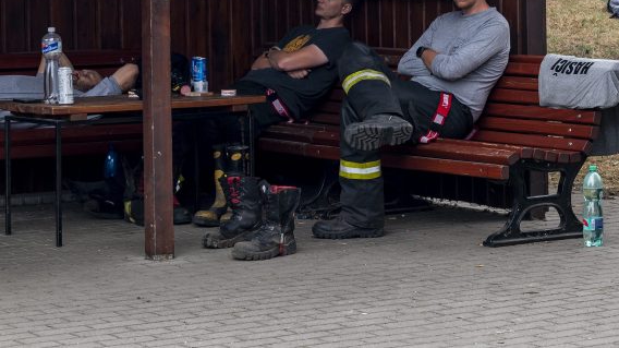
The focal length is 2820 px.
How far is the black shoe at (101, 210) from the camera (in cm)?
1762.0
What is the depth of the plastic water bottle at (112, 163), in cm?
1757.6
